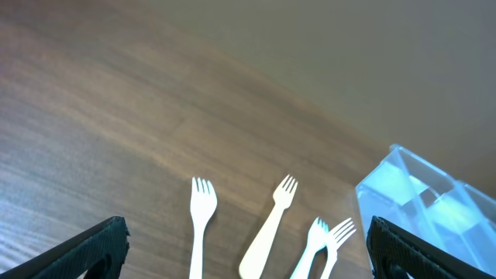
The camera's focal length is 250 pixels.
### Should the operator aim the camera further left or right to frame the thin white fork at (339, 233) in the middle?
right

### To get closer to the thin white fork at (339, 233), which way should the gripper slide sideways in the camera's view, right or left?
right

